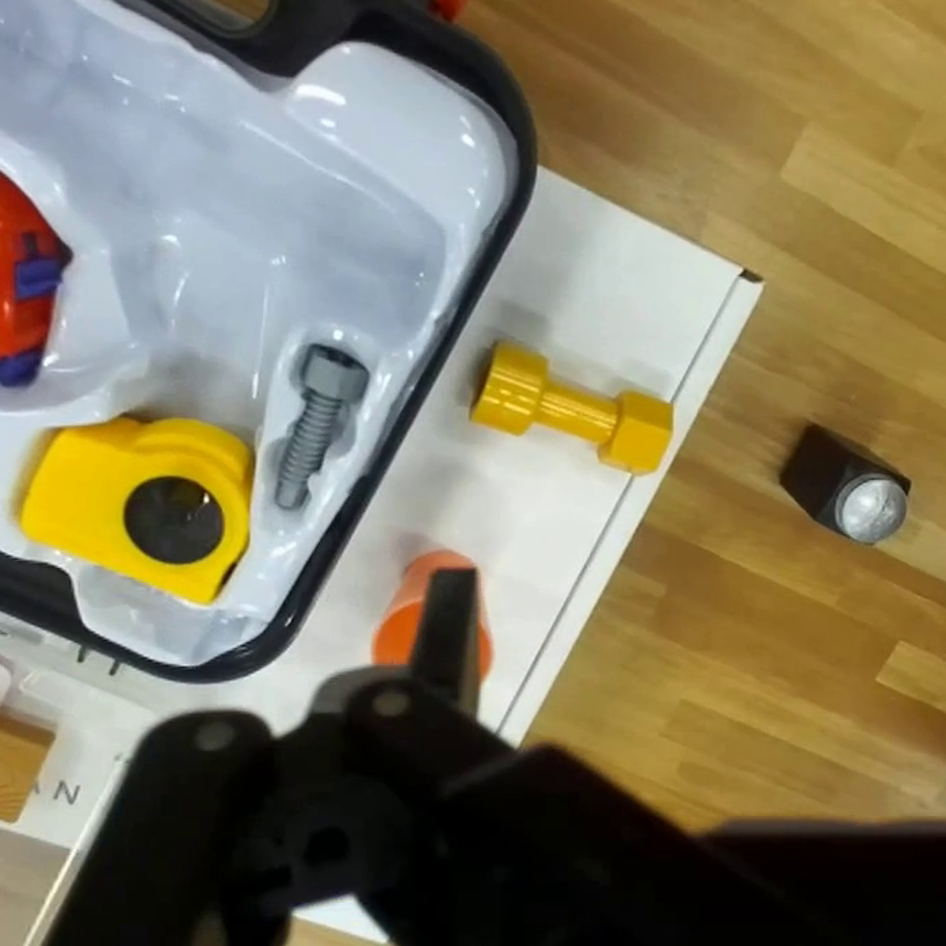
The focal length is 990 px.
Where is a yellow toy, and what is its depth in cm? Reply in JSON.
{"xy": [137, 495], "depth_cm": 30.6}
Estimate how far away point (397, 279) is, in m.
0.322
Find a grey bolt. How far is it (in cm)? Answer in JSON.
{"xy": [335, 380], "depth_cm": 29.7}
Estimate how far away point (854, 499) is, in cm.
43.5
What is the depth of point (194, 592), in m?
0.321
